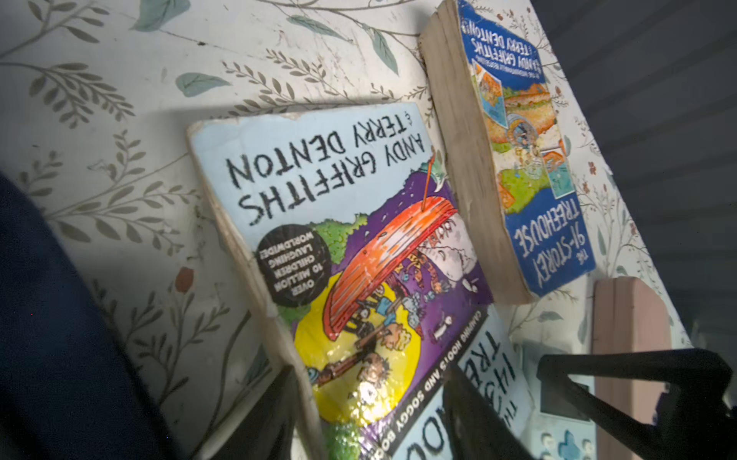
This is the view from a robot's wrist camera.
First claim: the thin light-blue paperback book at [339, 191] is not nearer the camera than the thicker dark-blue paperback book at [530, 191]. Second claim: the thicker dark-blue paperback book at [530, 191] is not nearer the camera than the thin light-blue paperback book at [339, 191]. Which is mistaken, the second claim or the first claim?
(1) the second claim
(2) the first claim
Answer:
2
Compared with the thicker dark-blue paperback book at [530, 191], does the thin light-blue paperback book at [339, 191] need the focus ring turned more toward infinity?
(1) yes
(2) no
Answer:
2
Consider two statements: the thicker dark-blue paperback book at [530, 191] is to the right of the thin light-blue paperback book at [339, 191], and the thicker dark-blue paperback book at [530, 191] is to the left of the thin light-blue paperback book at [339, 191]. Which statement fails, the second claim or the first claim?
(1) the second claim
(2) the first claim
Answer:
1
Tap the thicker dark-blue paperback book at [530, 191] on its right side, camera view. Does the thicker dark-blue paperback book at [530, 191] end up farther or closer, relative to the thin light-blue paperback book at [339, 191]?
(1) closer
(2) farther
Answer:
1
